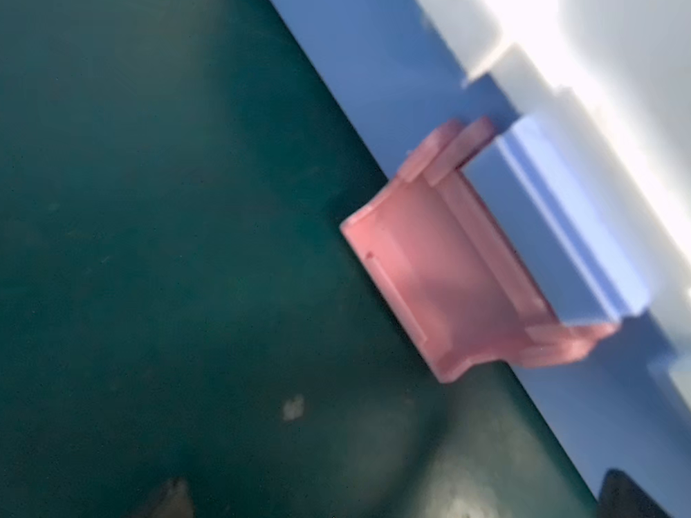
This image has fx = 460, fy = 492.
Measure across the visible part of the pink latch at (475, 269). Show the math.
True size: about 4.6 cm
Edge pixels: (406, 160), (536, 366)
Size in the image = sqrt((536 - 406)^2 + (366 - 160)^2) = 244 px
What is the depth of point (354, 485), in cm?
11.4
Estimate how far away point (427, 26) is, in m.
0.080
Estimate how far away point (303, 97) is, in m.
0.133
